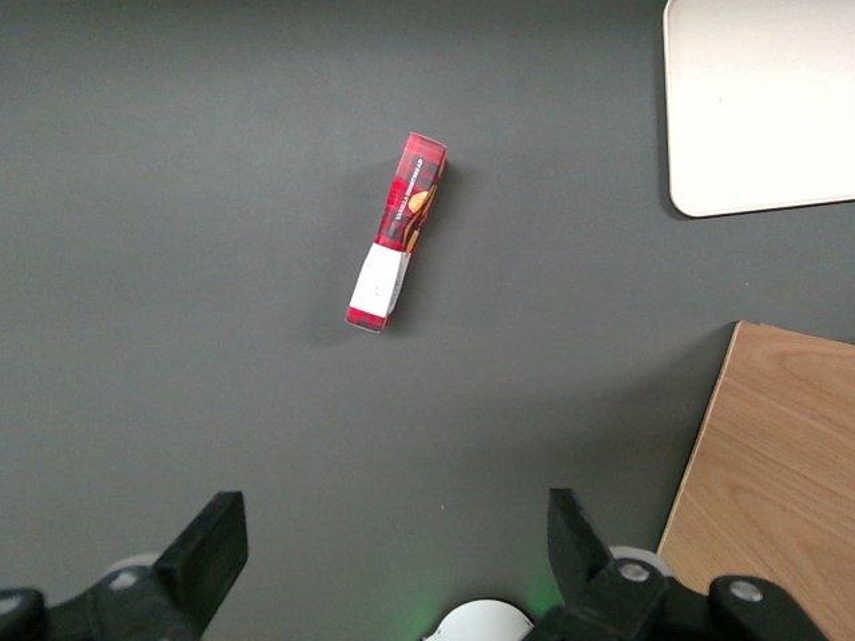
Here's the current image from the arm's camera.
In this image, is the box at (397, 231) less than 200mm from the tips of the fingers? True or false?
false
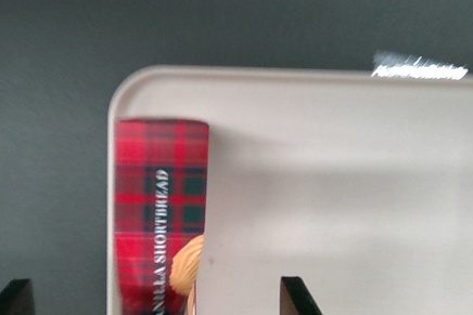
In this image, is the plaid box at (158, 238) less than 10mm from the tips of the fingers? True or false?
false
